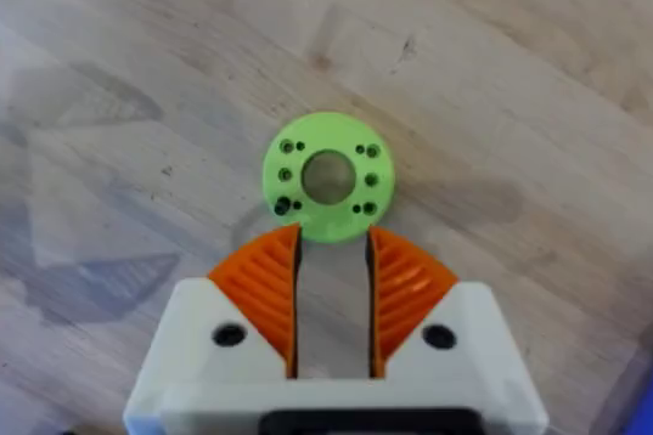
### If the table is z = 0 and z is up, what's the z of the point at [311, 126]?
It's 19mm up.

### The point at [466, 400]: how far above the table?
Its height is 227mm.

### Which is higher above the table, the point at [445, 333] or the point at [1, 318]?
It's the point at [445, 333].

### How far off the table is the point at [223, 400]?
Its height is 224mm.

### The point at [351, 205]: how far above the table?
Its height is 20mm.

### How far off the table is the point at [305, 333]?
It's 0mm up.

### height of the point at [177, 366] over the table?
It's 214mm up.

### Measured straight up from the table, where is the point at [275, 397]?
It's 225mm up.

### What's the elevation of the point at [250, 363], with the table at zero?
It's 213mm up.

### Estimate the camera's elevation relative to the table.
It's 315mm up.

